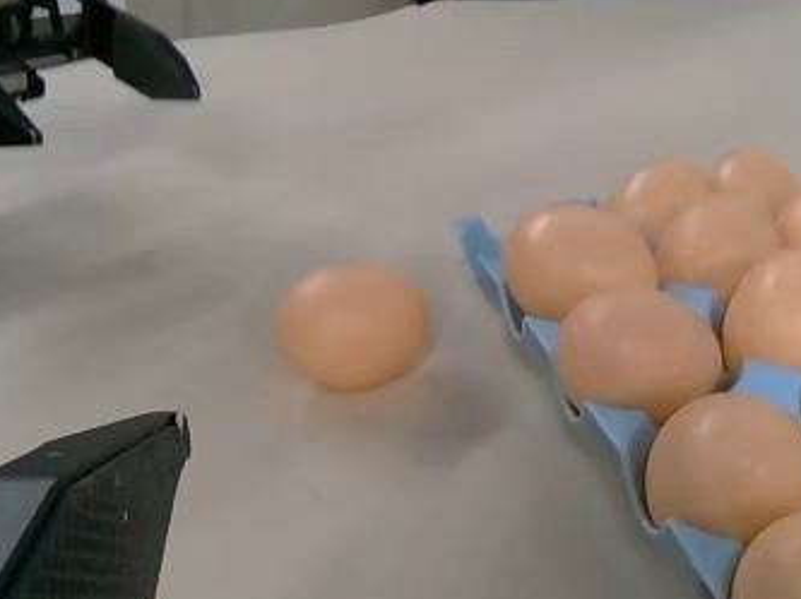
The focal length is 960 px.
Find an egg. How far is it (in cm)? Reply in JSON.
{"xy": [730, 463], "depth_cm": 22.9}
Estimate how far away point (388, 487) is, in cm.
27.9
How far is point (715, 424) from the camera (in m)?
0.24
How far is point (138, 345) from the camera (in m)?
0.34
